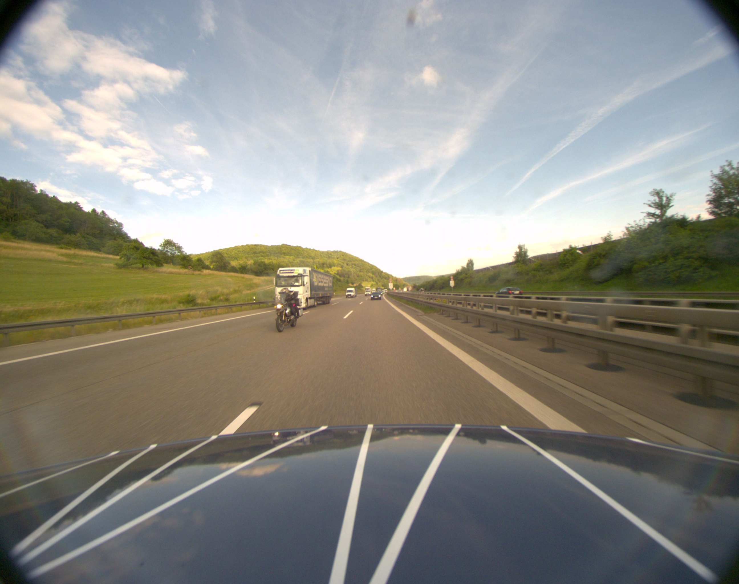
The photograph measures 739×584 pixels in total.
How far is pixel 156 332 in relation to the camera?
12.0 meters

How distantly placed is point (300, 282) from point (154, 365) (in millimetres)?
17343

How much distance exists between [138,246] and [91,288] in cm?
3377

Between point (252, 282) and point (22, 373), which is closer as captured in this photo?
point (22, 373)

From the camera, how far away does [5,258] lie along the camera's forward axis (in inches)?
2011

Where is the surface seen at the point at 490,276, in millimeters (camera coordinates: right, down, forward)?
(28743, -4495, 62336)

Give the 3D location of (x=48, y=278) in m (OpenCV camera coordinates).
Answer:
(-51.55, -2.60, 41.44)

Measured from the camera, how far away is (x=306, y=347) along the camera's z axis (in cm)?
784

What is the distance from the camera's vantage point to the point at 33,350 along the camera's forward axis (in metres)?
8.57

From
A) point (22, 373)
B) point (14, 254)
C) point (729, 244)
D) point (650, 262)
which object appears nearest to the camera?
point (22, 373)

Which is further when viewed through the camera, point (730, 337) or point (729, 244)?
point (729, 244)

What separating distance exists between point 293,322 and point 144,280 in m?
58.4

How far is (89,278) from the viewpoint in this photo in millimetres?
47101

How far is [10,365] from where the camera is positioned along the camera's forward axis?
6.75 meters

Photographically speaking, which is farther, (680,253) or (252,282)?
(252,282)

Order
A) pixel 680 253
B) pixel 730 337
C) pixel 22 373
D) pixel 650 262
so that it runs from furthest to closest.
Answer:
pixel 650 262, pixel 680 253, pixel 22 373, pixel 730 337

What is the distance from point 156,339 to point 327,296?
78.9 ft

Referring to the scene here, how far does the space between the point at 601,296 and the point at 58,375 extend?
35702 millimetres

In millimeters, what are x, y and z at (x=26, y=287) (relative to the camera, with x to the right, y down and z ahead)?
(-44351, -948, 33382)

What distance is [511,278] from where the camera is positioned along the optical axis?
52636 mm

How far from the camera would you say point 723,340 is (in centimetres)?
274

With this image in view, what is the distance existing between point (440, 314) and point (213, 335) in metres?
12.1

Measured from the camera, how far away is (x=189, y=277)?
66808 mm
